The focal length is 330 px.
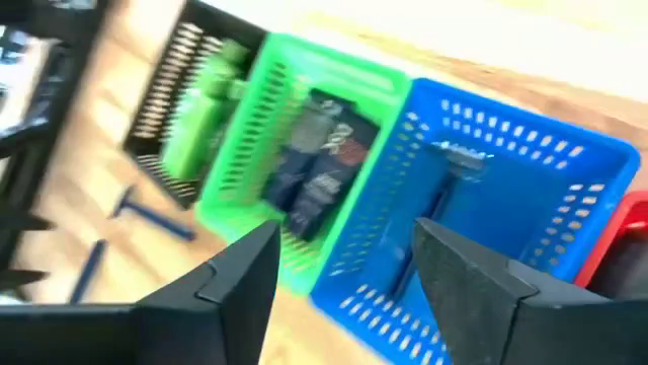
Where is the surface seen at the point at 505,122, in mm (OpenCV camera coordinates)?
(99, -32, 178)

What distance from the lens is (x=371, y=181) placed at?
0.201m

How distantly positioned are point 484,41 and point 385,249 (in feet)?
0.536

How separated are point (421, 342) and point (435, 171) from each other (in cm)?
11.1

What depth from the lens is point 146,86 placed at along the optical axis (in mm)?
305

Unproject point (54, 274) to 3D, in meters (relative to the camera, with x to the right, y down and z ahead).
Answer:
(-0.363, 0.126, 0.442)

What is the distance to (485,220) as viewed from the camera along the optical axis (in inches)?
8.50

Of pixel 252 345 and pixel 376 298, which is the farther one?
pixel 376 298

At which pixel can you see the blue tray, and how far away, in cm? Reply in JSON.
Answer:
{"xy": [527, 192], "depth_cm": 20.6}

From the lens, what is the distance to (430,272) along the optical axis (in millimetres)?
93

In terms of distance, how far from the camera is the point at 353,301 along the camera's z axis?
0.219 m

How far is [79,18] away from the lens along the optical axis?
1.358 feet

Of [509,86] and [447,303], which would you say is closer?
[447,303]

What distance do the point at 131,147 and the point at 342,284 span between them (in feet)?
0.781

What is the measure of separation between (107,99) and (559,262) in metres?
0.491

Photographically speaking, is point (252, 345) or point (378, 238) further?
point (378, 238)

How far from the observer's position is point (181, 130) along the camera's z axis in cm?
28.4

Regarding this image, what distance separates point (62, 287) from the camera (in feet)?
1.414
